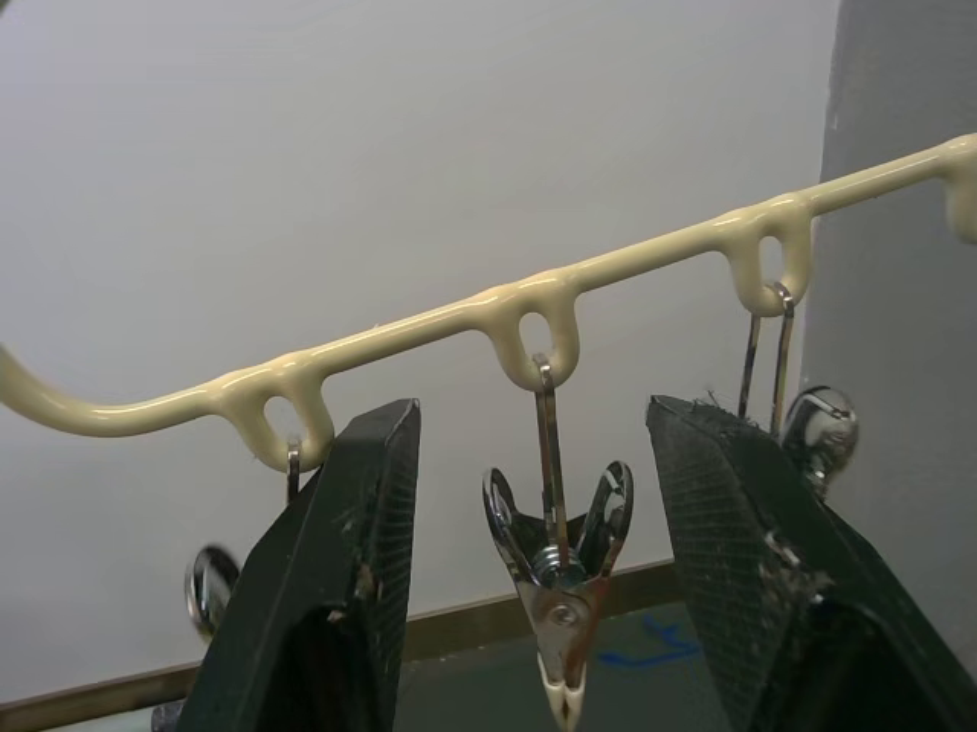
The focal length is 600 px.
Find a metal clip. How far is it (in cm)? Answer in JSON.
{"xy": [557, 560], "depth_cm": 11.3}
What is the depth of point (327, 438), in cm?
9.4
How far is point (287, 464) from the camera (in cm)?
9.7
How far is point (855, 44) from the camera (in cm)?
69.9
